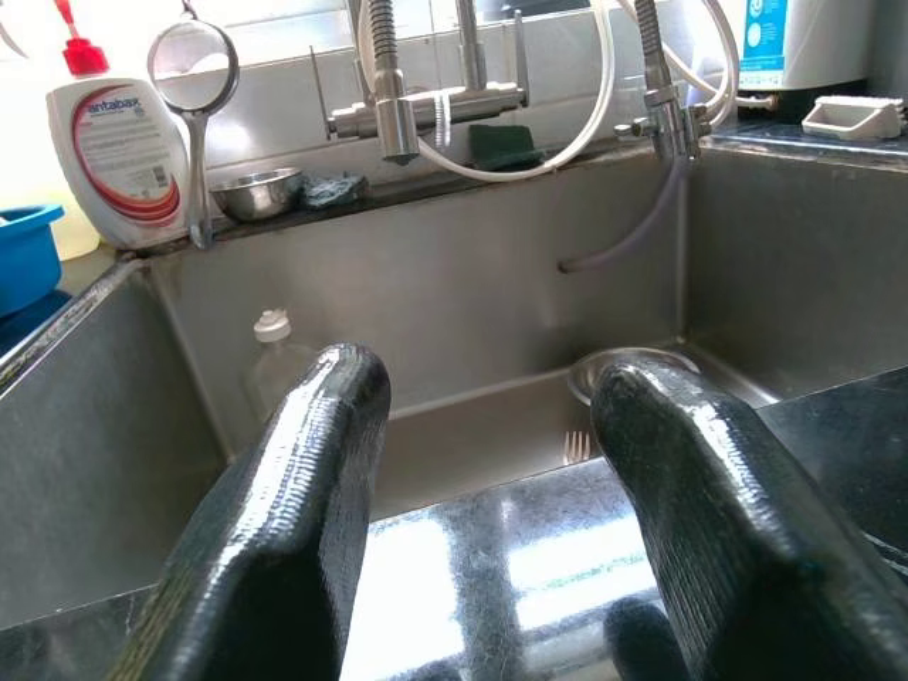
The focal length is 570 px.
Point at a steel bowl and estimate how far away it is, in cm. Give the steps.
Position in the image: (253, 197)
Edges: (219, 206), (302, 185)
Size in pixels = √((302 - 219)² + (206 - 185)²) = 86 px
Physical size ≈ 7.4 cm
Depth = focal length · physical size / size in pixels = 570 · 7.4 / 86 = 49.0 cm
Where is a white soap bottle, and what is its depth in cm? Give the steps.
Position in the image: (118, 142)
Edges: (54, 140), (163, 103)
Size in pixels = √((163 - 54)² + (140 - 103)²) = 115 px
Physical size ≈ 8.6 cm
Depth = focal length · physical size / size in pixels = 570 · 8.6 / 115 = 42.6 cm
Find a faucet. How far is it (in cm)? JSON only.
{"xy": [392, 117], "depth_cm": 32.5}
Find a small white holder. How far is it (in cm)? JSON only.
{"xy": [840, 117], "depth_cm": 44.0}
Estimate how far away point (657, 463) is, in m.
0.079
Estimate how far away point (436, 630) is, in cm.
10.1
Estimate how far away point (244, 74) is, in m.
0.504
